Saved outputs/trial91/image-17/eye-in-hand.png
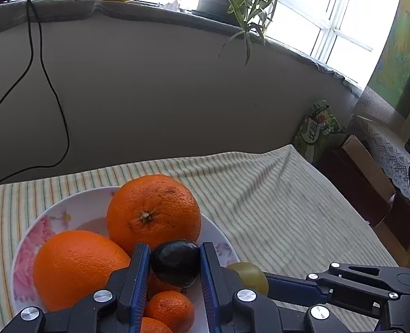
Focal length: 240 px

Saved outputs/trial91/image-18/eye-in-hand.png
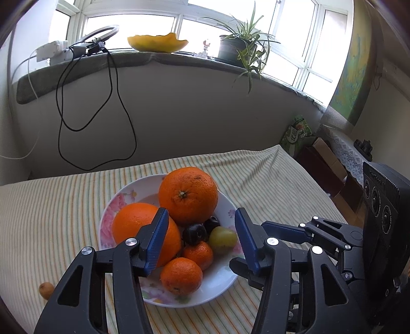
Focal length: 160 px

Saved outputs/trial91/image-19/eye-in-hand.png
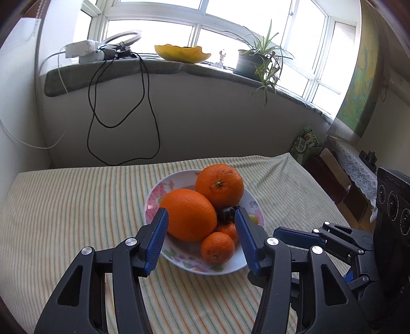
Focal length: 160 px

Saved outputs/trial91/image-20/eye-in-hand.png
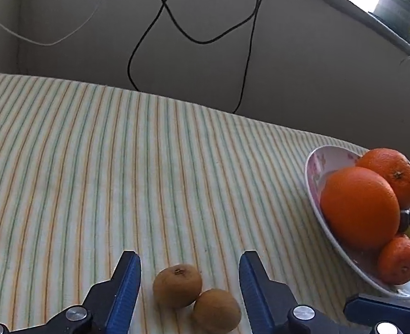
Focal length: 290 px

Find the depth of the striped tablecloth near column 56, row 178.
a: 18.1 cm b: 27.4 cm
a
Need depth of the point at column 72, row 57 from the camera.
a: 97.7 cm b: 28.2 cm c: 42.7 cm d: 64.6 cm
c
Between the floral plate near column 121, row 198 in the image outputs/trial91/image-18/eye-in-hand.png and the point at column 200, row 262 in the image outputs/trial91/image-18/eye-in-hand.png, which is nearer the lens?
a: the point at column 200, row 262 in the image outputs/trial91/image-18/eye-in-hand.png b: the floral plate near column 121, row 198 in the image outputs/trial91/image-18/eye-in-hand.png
a
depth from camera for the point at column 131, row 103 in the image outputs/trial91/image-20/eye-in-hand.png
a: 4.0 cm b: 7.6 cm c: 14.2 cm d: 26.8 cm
d
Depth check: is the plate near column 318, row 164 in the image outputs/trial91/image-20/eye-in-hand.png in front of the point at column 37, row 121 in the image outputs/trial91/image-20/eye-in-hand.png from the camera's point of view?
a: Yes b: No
b
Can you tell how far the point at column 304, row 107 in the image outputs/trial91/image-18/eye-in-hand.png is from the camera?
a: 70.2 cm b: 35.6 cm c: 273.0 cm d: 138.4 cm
a
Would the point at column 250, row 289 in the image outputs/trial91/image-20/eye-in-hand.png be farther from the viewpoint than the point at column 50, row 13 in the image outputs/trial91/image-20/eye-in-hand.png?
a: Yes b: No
b
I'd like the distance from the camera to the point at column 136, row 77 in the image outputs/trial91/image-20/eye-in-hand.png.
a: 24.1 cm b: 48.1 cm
b
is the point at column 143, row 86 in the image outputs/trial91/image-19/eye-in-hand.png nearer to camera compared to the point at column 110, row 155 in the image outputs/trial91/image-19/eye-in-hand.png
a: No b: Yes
b
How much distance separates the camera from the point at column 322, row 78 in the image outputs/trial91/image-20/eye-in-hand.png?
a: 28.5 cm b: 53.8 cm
b
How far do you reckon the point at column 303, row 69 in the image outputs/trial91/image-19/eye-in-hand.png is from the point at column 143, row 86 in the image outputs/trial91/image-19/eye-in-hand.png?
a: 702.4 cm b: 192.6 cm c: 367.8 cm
b
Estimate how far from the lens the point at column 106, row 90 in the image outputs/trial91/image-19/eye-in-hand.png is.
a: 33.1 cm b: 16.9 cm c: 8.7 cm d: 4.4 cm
a
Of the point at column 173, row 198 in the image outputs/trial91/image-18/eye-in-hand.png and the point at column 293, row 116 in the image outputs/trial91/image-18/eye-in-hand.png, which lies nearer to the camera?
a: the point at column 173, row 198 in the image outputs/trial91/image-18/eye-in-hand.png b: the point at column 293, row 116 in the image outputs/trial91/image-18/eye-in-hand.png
a
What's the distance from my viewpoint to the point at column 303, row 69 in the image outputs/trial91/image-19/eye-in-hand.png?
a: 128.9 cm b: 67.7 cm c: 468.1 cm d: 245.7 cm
a
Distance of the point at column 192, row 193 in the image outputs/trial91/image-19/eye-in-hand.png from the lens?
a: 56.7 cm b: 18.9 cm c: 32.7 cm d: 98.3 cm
b
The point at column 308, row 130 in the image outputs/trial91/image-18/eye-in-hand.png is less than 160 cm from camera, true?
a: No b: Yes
b
